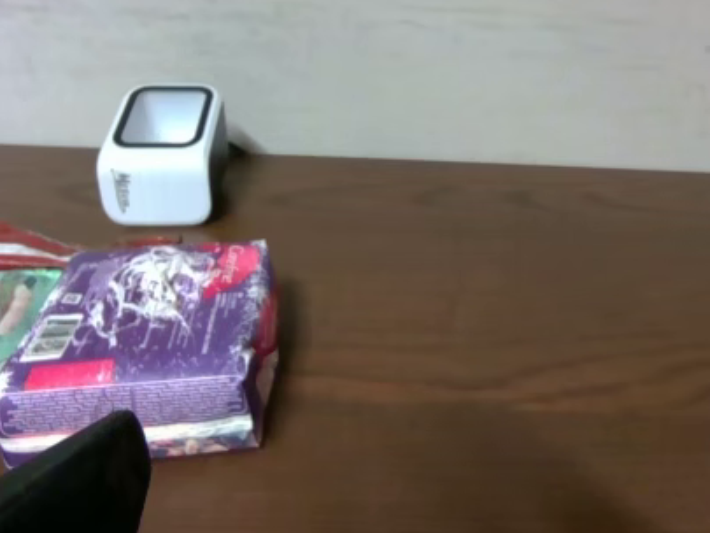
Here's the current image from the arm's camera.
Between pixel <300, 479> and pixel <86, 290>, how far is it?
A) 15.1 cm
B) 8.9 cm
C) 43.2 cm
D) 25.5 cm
A)
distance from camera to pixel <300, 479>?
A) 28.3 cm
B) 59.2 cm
A)
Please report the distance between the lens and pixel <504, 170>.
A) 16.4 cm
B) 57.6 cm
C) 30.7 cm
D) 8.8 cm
B)
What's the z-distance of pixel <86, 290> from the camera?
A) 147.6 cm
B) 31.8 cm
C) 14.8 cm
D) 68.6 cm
B)
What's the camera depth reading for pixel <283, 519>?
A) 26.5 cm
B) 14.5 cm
A)
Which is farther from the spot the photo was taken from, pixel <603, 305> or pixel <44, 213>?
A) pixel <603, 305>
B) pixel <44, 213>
B)
